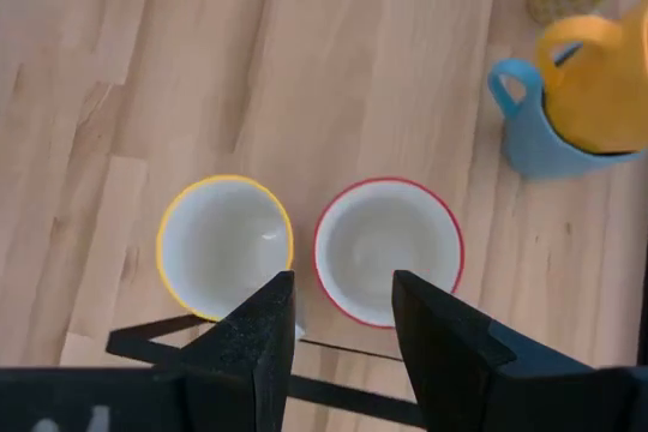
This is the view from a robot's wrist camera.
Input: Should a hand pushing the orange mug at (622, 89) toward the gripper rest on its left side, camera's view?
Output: No.
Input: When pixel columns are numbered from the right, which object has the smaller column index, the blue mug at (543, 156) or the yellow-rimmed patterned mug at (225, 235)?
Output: The blue mug.
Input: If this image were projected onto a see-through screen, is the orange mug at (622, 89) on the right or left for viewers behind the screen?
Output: Left.
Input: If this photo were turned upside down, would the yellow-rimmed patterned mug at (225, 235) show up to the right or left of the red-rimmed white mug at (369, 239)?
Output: Right.
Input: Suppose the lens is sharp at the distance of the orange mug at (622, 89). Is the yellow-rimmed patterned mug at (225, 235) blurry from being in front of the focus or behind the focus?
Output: Behind the focus.
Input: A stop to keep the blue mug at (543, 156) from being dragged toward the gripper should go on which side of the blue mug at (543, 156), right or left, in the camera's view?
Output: Left.
